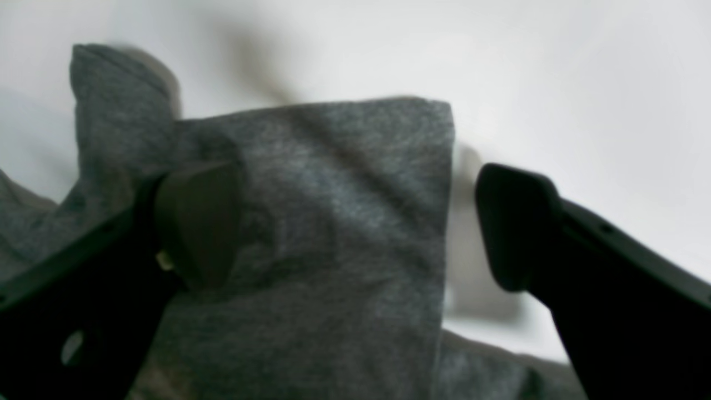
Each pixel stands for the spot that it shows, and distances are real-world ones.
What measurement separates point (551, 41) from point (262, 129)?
0.391 feet

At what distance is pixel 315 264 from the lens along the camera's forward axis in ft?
0.343

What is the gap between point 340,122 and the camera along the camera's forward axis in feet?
0.424

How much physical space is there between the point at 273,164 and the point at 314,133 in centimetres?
2.7

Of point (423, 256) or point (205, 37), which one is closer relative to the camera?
point (423, 256)

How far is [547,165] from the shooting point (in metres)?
0.121

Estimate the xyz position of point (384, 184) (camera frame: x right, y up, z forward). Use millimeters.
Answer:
(10, 6, 109)

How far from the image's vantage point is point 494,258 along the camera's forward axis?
0.085 metres

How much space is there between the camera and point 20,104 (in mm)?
173

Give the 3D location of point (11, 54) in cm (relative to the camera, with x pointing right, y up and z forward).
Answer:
(-20.0, 8.5, 17.1)

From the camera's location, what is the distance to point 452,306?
118 mm

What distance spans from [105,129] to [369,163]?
9.6cm

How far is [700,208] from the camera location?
0.112m

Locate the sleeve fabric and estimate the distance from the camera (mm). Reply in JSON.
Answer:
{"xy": [345, 233], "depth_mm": 102}

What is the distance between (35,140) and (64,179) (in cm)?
3.1

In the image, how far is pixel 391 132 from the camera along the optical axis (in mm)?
127
